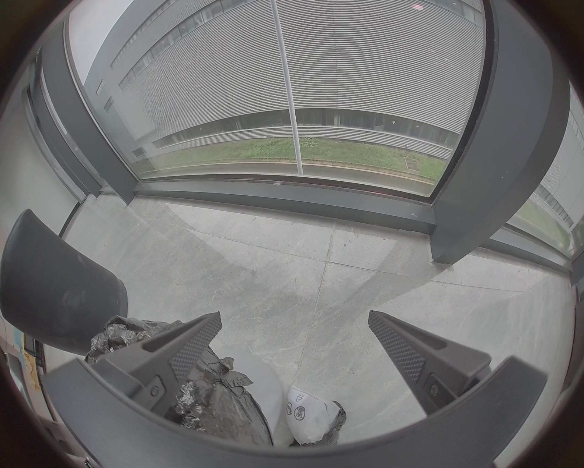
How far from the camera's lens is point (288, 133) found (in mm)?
326

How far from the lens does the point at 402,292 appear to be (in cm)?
27.3

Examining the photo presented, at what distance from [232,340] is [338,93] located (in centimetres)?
52.0

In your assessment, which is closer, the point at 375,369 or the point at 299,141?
the point at 375,369

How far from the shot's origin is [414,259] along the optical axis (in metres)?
0.30

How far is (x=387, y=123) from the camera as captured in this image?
0.770ft

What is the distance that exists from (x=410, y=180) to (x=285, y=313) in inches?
16.04

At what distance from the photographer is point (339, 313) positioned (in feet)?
0.92

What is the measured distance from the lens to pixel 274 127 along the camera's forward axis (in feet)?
1.05

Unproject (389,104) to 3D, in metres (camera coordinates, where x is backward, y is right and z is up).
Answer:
(-0.205, 0.176, 0.235)

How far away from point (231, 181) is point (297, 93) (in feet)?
1.10

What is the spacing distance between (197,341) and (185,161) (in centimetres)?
64.6

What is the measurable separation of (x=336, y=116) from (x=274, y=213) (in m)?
0.28

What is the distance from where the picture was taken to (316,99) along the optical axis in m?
0.24

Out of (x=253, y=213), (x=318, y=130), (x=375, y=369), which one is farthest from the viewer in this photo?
(x=253, y=213)

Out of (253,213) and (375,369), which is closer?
(375,369)

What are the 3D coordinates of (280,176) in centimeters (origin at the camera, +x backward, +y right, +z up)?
(-43.4, -3.0, 16.8)

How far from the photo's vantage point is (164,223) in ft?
1.67

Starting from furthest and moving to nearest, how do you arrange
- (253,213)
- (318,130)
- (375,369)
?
1. (253,213)
2. (318,130)
3. (375,369)

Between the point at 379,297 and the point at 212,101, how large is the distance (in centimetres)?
58.0

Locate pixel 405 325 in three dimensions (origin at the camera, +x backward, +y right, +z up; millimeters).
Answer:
(-62, 57, -45)

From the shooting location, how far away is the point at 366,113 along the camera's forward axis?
236mm

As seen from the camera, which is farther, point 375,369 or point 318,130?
point 318,130
